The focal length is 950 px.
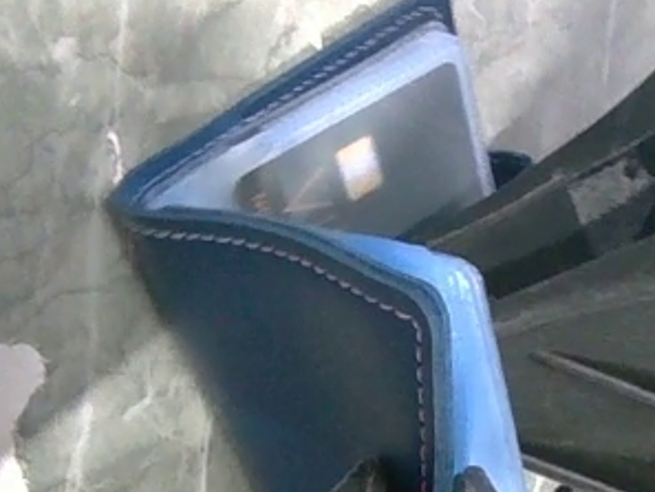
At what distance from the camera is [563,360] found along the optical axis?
0.165 m

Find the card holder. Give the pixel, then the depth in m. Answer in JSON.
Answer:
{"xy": [265, 338], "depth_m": 0.154}

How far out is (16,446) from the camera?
6.27 inches

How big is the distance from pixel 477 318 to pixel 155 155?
66mm

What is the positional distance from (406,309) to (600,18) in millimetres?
167

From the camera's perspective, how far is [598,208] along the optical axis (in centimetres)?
18.6

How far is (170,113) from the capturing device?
0.169 meters

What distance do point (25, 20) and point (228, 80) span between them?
3.8 centimetres

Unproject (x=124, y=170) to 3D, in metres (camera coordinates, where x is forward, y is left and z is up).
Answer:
(0.165, 0.033, 0.012)

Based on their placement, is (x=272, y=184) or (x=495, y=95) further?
(x=495, y=95)

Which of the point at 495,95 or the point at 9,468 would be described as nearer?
the point at 9,468

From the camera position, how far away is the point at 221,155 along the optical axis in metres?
0.172

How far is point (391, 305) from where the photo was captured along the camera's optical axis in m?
0.128

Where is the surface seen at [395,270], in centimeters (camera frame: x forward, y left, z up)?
(12.8, -0.9, -0.3)

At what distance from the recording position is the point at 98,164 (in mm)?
162

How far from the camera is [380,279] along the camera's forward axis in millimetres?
128

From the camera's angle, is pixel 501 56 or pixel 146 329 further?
pixel 501 56
